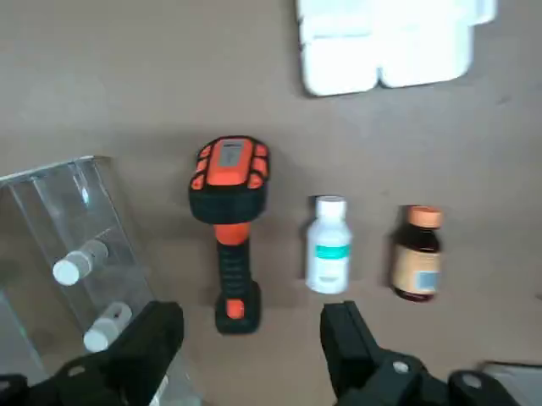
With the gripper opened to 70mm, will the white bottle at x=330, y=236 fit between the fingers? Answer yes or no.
Yes.
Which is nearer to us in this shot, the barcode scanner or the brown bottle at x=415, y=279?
barcode scanner
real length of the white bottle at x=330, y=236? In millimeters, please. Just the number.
101
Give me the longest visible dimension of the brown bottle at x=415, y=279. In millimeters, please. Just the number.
101
